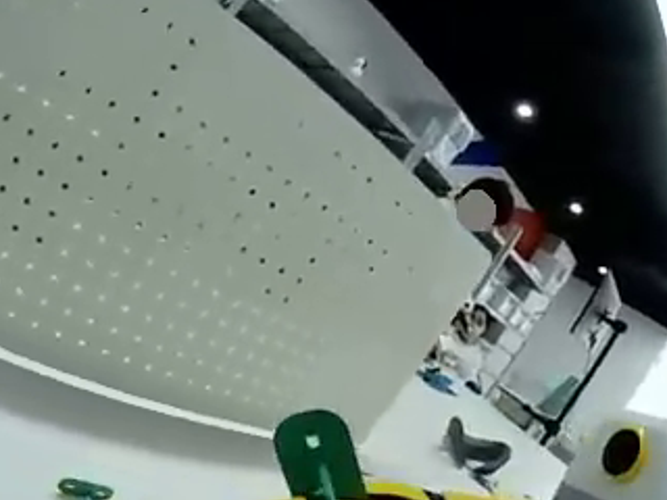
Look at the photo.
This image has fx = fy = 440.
From where this photo was taken, how far away is the white perforated mounting plate at <107, 221>? -> 13.7 in.
i need the depth for the point at <365, 40> -> 119.3 in.
How far is the point at <272, 40> away from the white perforated mounting plate at <107, 221>? -> 98.2 in.
Can you tell how far the point at <332, 288> is from the camera? -> 19.6 in.
